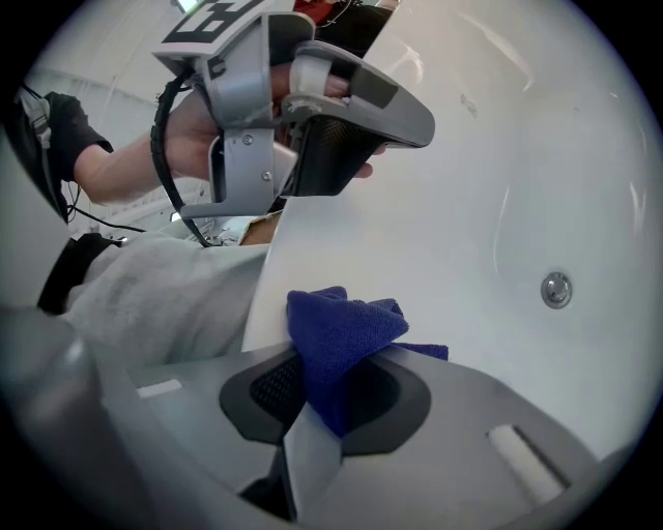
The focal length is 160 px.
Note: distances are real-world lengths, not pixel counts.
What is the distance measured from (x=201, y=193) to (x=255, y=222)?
14.065ft

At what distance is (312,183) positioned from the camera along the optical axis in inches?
5.01

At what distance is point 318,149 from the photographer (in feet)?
0.347

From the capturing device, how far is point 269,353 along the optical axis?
7.7 cm

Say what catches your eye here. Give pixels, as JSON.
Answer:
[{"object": "glossy white bathtub", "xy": [434, 248]}, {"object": "bunched-up dark blue microfibre cloth", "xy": [348, 320]}]

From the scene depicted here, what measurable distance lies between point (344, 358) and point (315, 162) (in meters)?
0.139

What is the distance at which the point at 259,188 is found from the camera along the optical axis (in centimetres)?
8.8

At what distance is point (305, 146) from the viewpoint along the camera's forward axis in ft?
0.330

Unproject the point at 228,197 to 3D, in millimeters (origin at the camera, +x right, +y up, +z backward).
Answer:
(-67, 43, -86)

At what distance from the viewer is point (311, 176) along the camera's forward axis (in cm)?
12.2

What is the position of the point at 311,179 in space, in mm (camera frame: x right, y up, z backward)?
(-17, 72, -124)

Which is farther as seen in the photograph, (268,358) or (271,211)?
(271,211)

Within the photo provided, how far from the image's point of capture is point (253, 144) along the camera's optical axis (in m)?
0.071

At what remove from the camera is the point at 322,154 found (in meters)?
0.110

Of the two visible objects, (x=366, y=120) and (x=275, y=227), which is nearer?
(x=366, y=120)

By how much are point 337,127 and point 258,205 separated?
0.080m

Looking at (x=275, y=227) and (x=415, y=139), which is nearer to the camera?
(x=415, y=139)

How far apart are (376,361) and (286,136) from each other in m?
0.155
